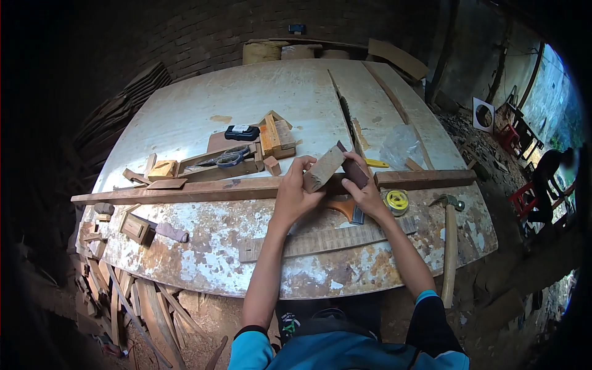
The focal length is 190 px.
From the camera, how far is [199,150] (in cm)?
59.0

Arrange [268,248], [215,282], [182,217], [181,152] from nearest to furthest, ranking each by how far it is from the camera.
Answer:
1. [268,248]
2. [215,282]
3. [182,217]
4. [181,152]

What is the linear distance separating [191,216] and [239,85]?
718mm

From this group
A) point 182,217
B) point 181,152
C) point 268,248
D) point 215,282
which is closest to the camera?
point 268,248

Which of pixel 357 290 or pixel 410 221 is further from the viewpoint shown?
pixel 410 221

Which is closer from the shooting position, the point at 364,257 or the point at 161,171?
the point at 364,257

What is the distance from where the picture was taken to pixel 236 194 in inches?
17.19

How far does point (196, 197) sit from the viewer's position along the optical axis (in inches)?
17.65

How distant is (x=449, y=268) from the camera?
31.5cm

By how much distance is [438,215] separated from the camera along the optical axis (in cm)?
41.4

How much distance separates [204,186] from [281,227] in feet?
0.817

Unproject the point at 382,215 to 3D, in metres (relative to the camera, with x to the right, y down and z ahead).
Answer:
(0.158, 0.046, 0.335)

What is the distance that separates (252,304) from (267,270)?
73 mm

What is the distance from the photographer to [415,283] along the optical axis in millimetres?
291

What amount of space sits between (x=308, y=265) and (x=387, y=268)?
0.175m

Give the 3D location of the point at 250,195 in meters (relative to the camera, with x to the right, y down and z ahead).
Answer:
(-0.115, 0.010, 0.438)

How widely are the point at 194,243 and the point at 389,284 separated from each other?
1.535 feet

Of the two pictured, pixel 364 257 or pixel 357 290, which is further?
pixel 364 257

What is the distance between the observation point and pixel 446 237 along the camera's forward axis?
36.6 cm

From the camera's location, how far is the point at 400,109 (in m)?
0.661

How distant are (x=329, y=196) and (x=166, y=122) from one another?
860 millimetres

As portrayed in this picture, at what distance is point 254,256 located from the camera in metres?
0.372

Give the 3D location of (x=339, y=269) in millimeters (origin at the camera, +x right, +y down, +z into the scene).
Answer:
(84, 165, 368)
